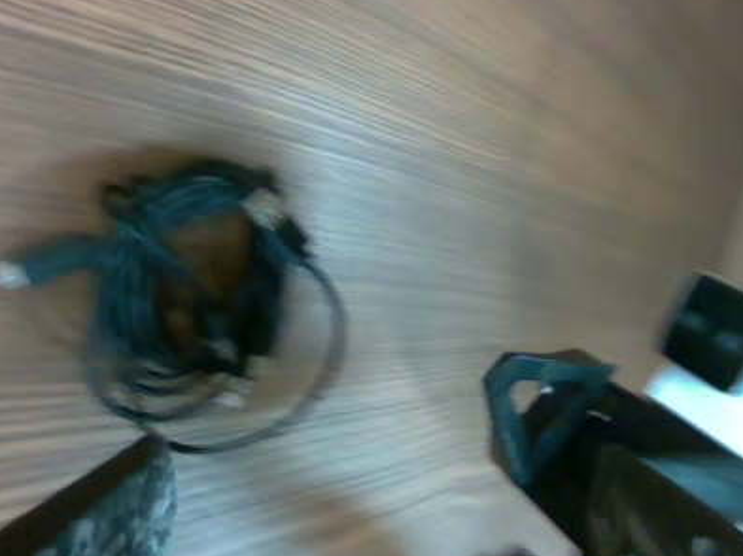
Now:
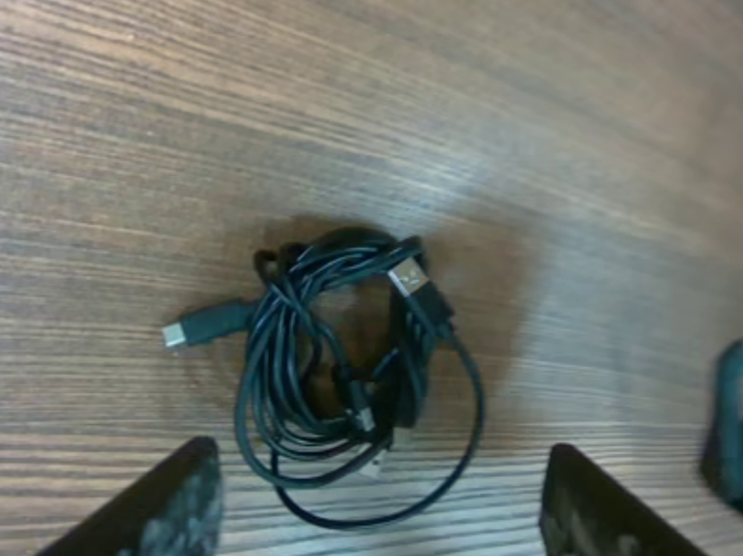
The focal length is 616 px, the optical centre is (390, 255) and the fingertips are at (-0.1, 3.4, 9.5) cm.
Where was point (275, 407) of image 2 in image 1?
[129, 345]
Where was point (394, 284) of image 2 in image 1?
[246, 214]
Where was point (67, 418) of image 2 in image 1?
out of view
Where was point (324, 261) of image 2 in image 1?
[173, 193]
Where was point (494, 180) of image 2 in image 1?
[346, 110]
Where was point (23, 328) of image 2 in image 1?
out of view
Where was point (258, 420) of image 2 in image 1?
[109, 359]
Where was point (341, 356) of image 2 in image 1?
[198, 290]
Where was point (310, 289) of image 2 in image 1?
[161, 223]
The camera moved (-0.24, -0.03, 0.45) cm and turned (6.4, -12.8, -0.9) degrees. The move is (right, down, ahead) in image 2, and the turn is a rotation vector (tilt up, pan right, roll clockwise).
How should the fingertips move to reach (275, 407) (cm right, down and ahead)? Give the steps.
Same point in image 1: (129, 345)
Lens distortion: small
With the camera's turn undone = (129, 345) rotated by (-6.4, 12.8, 0.9) degrees = (274, 406)
Disparity in x = 274 - 275 = -1 px, too small to triangulate
Estimated depth ≈ 23.8 cm
Right of the camera = (x - centre x) · depth / focal length = (275 - 390) · 23.8 / 616 = -4.4 cm
Down from the camera = (y - centre y) · depth / focal length = (407 - 255) · 23.8 / 616 = 5.9 cm
From the fingertips = (right, down, depth) - fingertips = (-4.4, 5.9, 23.8) - (-0.1, 3.4, 9.5) = (-4.3, 2.5, 14.3) cm
Would the fingertips close on that exact spot? no
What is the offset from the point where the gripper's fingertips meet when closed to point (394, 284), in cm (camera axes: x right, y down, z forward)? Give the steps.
Same point in image 1: (246, 214)
Lens distortion: small
With the camera's turn undone = (246, 214) rotated by (-6.4, 12.8, 0.9) degrees = (386, 282)
Disparity in x = 386 - 394 = -8 px, too small to triangulate
Estimated depth ≈ 26.7 cm
Right of the camera = (x - centre x) · depth / focal length = (394 - 390) · 26.7 / 616 = 0.2 cm
Down from the camera = (y - centre y) · depth / focal length = (284 - 255) · 26.7 / 616 = 1.3 cm
From the fingertips = (right, down, depth) - fingertips = (0.2, 1.3, 26.7) - (-0.1, 3.4, 9.5) = (0.3, -2.1, 17.2) cm
Would the fingertips close on that exact spot? no
